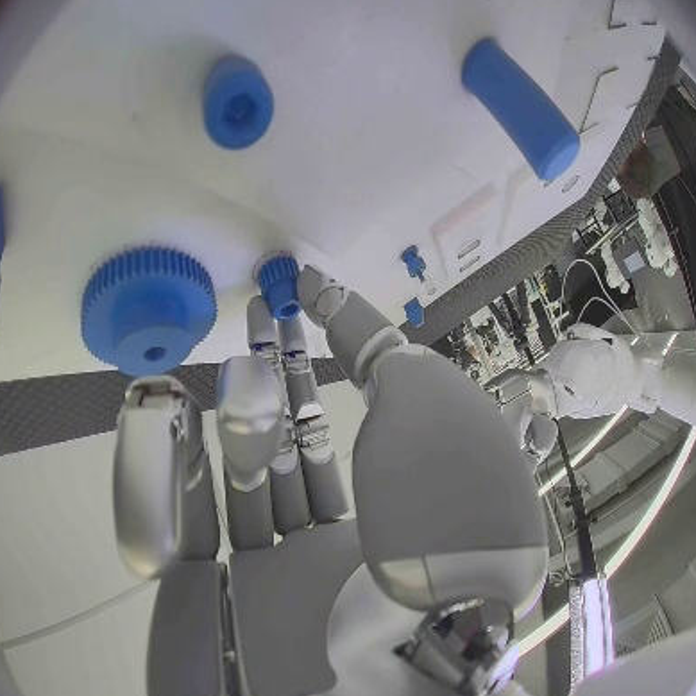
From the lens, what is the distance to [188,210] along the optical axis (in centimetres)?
7.2

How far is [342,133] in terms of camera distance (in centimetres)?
7.6

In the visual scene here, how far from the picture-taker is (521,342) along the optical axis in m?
0.688

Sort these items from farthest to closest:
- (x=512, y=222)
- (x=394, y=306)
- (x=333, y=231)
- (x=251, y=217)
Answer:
(x=394, y=306) → (x=512, y=222) → (x=333, y=231) → (x=251, y=217)

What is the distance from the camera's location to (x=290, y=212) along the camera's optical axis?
0.321 feet

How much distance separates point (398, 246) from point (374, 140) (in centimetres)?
8.4

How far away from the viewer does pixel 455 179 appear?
124 millimetres

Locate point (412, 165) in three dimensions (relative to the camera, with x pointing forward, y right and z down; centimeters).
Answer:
(10.3, 3.0, -7.1)

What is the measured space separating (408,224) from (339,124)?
8.6 centimetres

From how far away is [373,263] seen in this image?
171 millimetres

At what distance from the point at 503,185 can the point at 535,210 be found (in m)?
0.095

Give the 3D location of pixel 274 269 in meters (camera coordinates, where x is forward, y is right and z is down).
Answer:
(0.117, -0.037, -0.032)

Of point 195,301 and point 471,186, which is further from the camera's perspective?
point 471,186

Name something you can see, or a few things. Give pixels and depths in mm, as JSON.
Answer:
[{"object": "blue gear", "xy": [147, 306], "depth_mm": 75}, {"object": "small blue peg", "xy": [276, 281], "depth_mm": 118}]

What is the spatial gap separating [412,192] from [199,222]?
0.344 feet

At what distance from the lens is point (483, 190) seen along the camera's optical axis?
0.465 ft

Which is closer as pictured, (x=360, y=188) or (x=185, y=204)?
(x=185, y=204)

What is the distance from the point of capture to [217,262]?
0.099 m
